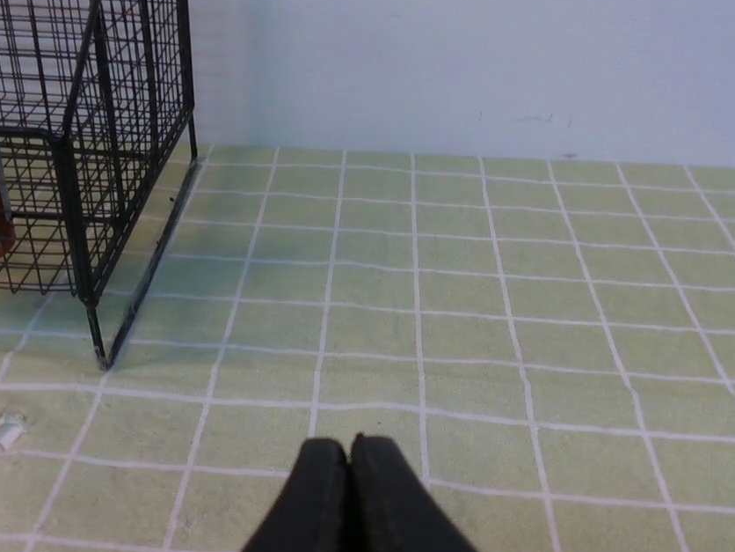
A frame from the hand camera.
Estimate how far from the lens the spot at pixel (x=155, y=10) is.
[A] 464 mm [B] 738 mm
Answer:
A
What's the camera's distance to the spot at pixel (x=513, y=410)?
[A] 376 mm [B] 175 mm
Answer:
A
Determine the distance from the spot at pixel (x=133, y=369) to the spot at pixel (x=274, y=135).
[A] 441 mm [B] 737 mm [C] 263 mm [D] 1235 mm
Answer:
C
Depth comparison between the spot at pixel (x=133, y=369) and the spot at pixel (x=330, y=517): which is farther?
[A] the spot at pixel (x=330, y=517) [B] the spot at pixel (x=133, y=369)
Answer:
B
I'm trying to tell which is farther from the camera, the spot at pixel (x=274, y=135) or the spot at pixel (x=492, y=276).
[A] the spot at pixel (x=492, y=276) [B] the spot at pixel (x=274, y=135)
Answer:
B
So how far is the spot at pixel (x=155, y=10) from the spot at pixel (x=513, y=410)?
[A] 303 mm [B] 146 mm
Answer:
A
what is distance of the spot at pixel (x=103, y=276) to the camera
[A] 384 mm [B] 260 mm
Answer:
A
